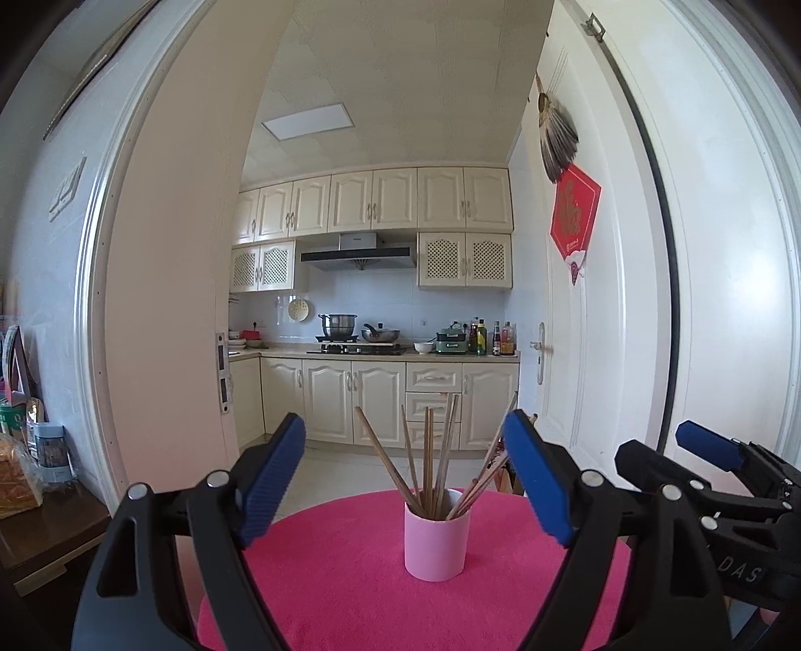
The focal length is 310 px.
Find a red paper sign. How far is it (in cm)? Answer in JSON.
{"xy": [576, 191], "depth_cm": 72.1}
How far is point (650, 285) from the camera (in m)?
0.424
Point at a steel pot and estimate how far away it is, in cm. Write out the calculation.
Location: (338, 326)
Edges: (322, 327), (354, 327)
Span in the image = 354 - 322 = 32 px
Physical span ~ 26.6 cm
Depth = focal length * physical span / span in the image = 310 * 26.6 / 32 = 257.7 cm
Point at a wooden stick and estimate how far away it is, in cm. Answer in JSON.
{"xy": [415, 509], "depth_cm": 33.3}
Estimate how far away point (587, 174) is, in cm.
63.1
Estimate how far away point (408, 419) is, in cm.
221.8
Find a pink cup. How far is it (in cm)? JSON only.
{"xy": [435, 546], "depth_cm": 29.3}
